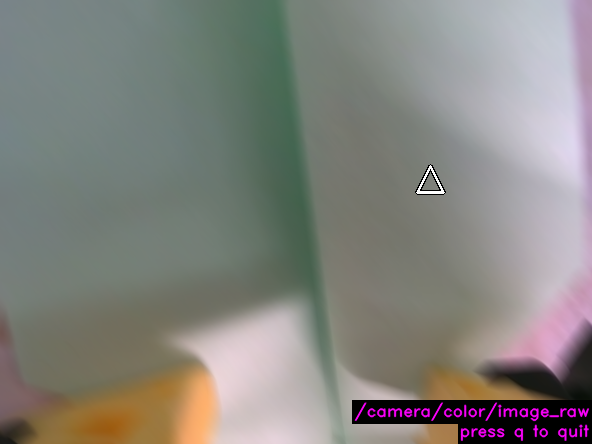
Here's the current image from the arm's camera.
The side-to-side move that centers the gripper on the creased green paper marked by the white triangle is two centimetres right.
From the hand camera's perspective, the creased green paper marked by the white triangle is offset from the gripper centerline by five centimetres up.
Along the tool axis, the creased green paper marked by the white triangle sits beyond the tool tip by one centimetre.
